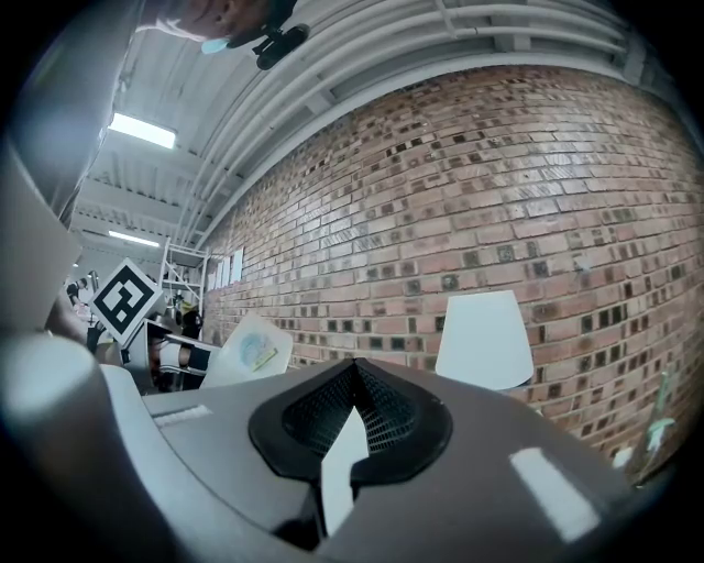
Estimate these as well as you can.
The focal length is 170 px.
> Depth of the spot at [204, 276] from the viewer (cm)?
It's 184.4 cm away.
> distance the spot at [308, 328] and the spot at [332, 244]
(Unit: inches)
It's about 15.1 in.
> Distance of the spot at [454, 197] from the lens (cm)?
Depth: 46.7 cm.
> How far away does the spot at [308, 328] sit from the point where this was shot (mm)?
Around 701 mm.
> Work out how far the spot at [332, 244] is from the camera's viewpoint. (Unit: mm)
Somewhere near 702 mm.
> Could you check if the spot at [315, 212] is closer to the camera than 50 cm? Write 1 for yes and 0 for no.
0
